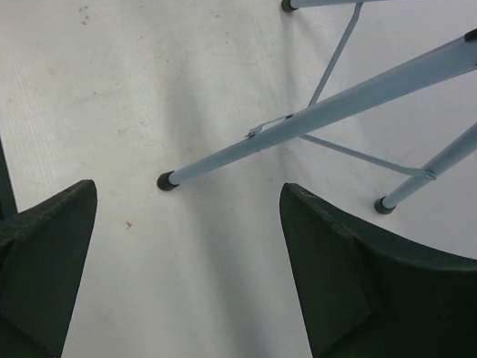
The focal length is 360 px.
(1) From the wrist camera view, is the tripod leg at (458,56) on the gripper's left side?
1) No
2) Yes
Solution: 1
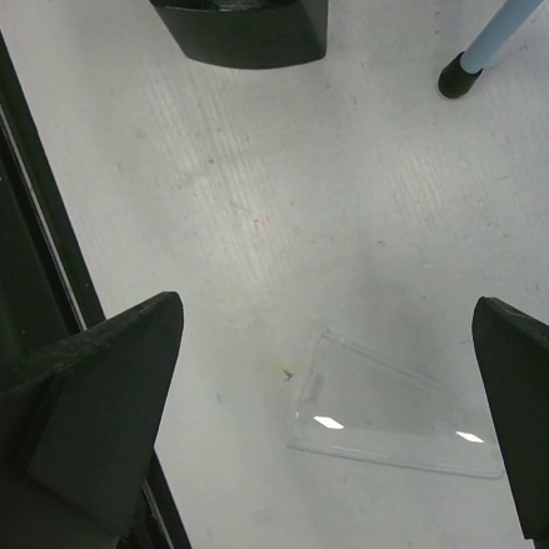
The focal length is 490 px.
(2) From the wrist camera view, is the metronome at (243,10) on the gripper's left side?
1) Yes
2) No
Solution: 1
